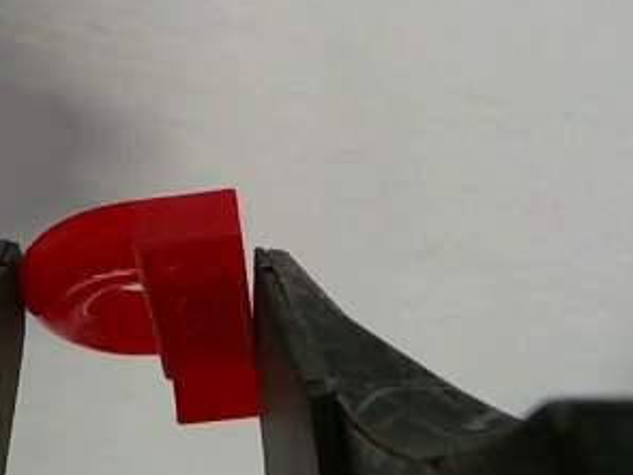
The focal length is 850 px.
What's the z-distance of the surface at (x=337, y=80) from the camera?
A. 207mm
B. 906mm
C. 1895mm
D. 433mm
A. 207mm
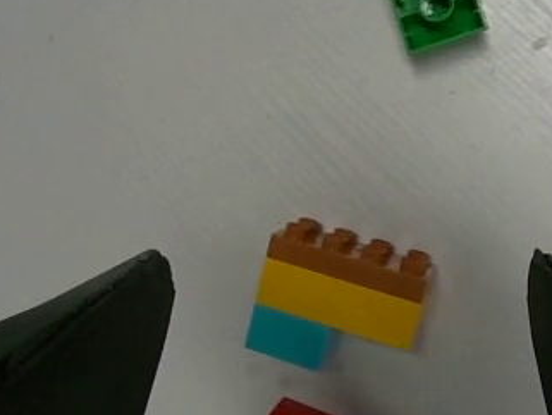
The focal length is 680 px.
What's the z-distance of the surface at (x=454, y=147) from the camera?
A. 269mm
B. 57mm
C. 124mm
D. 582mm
A. 269mm
